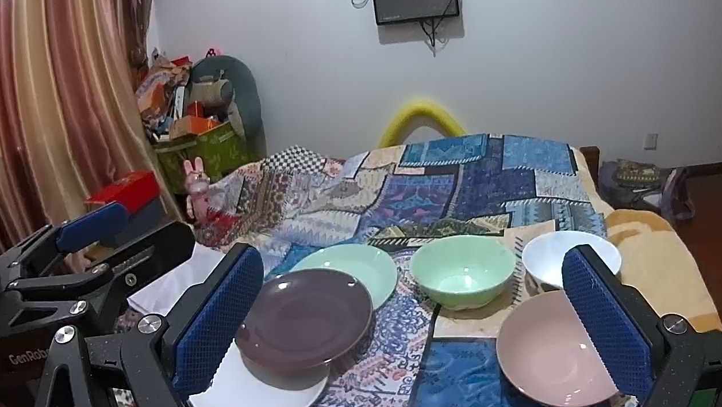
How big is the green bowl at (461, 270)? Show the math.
True size ≈ 13.6 cm
Edges: (412, 275), (514, 269)
Size in pixels = √((514 - 412)² + (275 - 269)²) = 102 px
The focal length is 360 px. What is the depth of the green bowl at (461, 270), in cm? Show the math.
Depth = focal length × true size / size in pixels = 360 × 13.6 / 102 = 48.0 cm
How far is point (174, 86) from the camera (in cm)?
159.9
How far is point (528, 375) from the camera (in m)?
0.31
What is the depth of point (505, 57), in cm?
160.1
